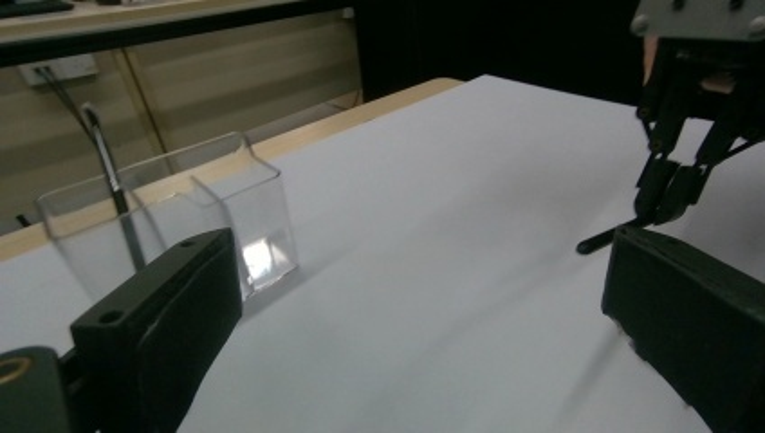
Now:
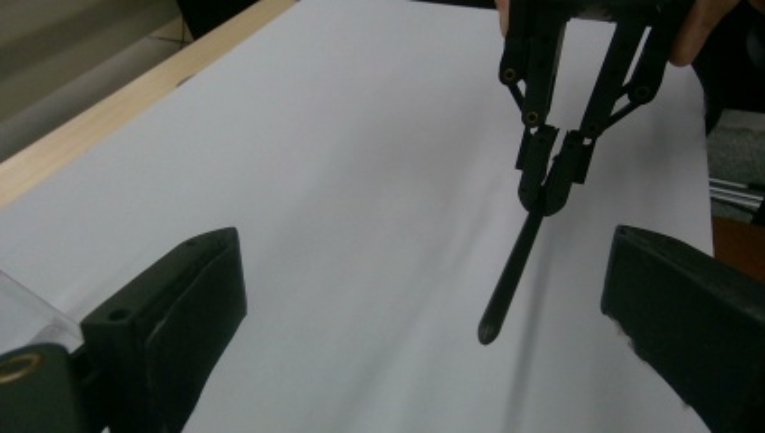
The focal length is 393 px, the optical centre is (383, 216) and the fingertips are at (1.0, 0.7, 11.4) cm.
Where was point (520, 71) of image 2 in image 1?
[653, 111]
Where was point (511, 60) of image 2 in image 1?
[647, 102]
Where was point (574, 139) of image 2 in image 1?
[689, 168]
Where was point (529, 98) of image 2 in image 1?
[657, 129]
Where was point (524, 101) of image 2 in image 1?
[652, 133]
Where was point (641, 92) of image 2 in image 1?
[751, 132]
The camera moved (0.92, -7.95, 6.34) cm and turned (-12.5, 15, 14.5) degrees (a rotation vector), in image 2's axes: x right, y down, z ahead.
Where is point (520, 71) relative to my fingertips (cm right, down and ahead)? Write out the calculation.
Match in image 1: (653, 111)
Lens distortion: small
With the camera's turn undone = (653, 111) rotated by (12.5, -15, -14.5) degrees = (498, -20)
Parallax in y = -20 − 71 = -91 px
Pixels from centre = -20 − 216 = -236 px
Depth = (focal length × move down − pixels from centre × move ahead) ÷ parallax = (393 × (-7.95) − (-236) × 6.34) ÷ (-91) = (-3124.35 − (-1496.24)) ÷ (-91) = -1628.11 ÷ (-91) = 17.9 cm
Right of the camera = (x − centre x) × depth ÷ focal length = (520 − 383) × 17.9 ÷ 393 = 6.2 cm
Down from the camera = (y − centre y) × depth ÷ focal length = (71 − 216) × 17.9 ÷ 393 = -6.6 cm
Offset = (right, down, depth) − fingertips = (6.2, -6.6, 17.9) − (1.0, 0.7, 11.4) = (5.2, -7.3, 6.5) cm
Between the fingers? no
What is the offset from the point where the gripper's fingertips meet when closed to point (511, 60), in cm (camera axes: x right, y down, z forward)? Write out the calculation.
Match in image 1: (647, 102)
Lens distortion: small
With the camera's turn undone = (647, 102) rotated by (12.5, -15, -14.5) degrees = (492, -28)
Parallax in y = -28 − 60 = -88 px
Pixels from centre = -28 − 216 = -244 px
Depth = (focal length × move down − pixels from centre × move ahead) ÷ parallax = (393 × (-7.95) − (-244) × 6.34) ÷ (-88) = (-3124.35 − (-1546.96)) ÷ (-88) = -1577.39 ÷ (-88) = 17.9 cm
Right of the camera = (x − centre x) × depth ÷ focal length = (511 − 383) × 17.9 ÷ 393 = 5.8 cm
Down from the camera = (y − centre y) × depth ÷ focal length = (60 − 216) × 17.9 ÷ 393 = -7.1 cm
Offset = (right, down, depth) − fingertips = (5.8, -7.1, 17.9) − (1.0, 0.7, 11.4) = (4.8, -7.8, 6.5) cm
Between the fingers? no
